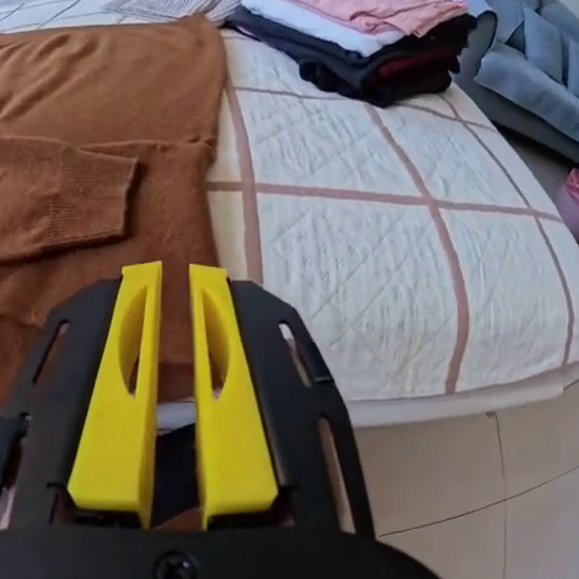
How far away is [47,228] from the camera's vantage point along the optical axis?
20.3cm

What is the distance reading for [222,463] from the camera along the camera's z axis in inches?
2.46

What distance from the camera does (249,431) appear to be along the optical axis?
0.228 ft

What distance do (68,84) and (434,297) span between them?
46.1 centimetres

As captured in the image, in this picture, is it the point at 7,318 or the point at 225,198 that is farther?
the point at 225,198

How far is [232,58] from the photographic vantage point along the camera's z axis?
431mm

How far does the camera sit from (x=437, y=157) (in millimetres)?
387

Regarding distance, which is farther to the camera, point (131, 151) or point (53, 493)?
point (131, 151)

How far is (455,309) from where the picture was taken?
0.286 metres

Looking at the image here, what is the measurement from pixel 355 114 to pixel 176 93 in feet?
0.703

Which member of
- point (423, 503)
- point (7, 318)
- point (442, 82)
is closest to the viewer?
point (7, 318)

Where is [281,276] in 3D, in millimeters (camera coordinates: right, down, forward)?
(-6, -10, 257)

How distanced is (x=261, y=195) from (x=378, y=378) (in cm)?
17.6

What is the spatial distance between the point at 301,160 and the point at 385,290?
0.476ft

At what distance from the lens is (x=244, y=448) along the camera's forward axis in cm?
6.6

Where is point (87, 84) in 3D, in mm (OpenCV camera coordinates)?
(-224, -258, 324)

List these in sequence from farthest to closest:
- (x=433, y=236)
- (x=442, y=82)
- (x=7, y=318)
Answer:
(x=442, y=82) → (x=433, y=236) → (x=7, y=318)

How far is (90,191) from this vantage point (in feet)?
0.746

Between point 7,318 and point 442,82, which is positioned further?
point 442,82

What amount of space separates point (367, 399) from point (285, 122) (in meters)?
0.287

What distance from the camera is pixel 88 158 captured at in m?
0.236

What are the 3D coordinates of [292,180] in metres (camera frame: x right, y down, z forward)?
(0.006, -0.096, 0.305)

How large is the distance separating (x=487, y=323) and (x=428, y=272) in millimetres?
74
